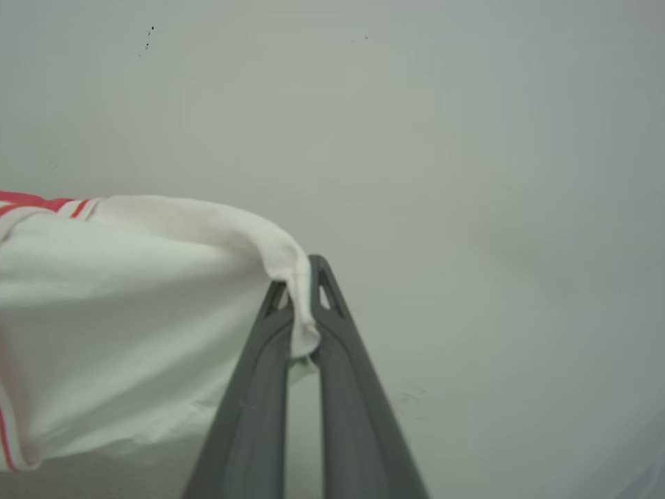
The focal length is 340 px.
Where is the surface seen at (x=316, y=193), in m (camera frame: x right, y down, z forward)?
(-0.027, -0.092, 0.550)

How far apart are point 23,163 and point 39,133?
0.196ft

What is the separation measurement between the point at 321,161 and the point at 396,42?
0.190 m

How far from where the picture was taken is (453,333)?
2.088 feet

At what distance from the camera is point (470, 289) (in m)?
0.615

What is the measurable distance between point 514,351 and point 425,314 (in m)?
0.188

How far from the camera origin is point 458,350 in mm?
647

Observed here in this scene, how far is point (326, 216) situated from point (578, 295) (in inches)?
18.65

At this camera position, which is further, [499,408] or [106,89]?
[499,408]

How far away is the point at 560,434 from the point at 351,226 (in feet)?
2.034

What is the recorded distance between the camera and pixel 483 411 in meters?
0.688

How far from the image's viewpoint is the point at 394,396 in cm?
66.4

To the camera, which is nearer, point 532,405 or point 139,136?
point 139,136

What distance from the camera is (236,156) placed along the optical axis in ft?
1.722

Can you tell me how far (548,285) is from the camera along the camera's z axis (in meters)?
0.627

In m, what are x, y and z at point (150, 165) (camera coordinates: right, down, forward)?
(-0.294, -0.136, 0.520)

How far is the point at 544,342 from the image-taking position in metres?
0.654

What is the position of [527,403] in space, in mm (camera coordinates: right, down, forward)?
(381, 302, 690)

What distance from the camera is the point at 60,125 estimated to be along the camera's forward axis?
492 millimetres

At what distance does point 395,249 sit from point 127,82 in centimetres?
50.2

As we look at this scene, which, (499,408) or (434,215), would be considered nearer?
(434,215)
